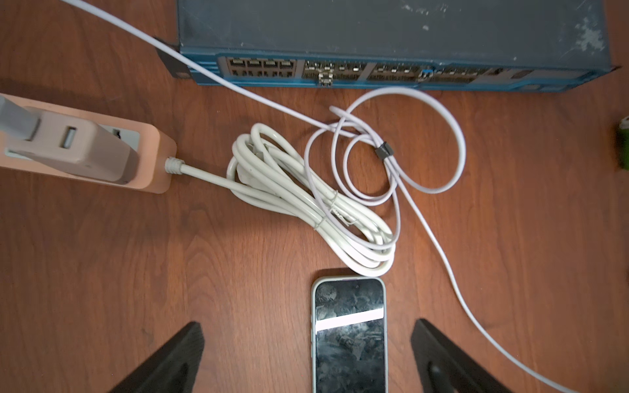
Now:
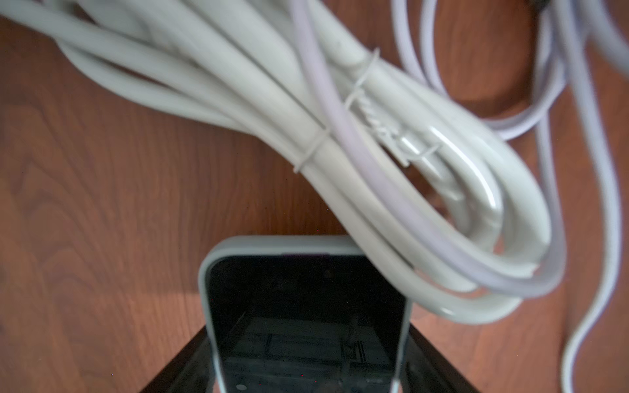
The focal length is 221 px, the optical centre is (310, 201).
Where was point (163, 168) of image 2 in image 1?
[256, 227]
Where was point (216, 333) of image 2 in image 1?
moved
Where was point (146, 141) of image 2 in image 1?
[250, 217]
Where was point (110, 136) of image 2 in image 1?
[235, 217]
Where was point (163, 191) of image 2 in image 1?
[255, 238]
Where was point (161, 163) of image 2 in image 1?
[255, 226]
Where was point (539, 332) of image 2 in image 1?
[443, 284]
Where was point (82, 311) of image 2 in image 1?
[204, 317]
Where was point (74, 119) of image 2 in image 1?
[221, 212]
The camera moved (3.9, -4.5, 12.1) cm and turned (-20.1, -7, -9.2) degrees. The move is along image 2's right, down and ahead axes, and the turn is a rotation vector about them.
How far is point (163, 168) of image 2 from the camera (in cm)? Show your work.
Same point in image 1: (256, 227)
Lens distortion: small
Corrected for the turn = (256, 227) rotated by (20.1, 7, 9.2) degrees = (286, 142)
Disparity in x = 286 - 163 = 123 px
Pixels from centre = 286 - 310 = -24 px
Depth = (focal length × move right - pixels from centre × move ahead) / disparity = (221 × 3.9 - (-24) × 12.1) / 123 = (861.9 - (-290.4)) / 123 = 1152.3 / 123 = 9.4 cm
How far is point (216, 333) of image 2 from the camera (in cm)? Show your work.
Same point in image 1: it moved, so can't triangulate
Depth ≈ 8.2 cm
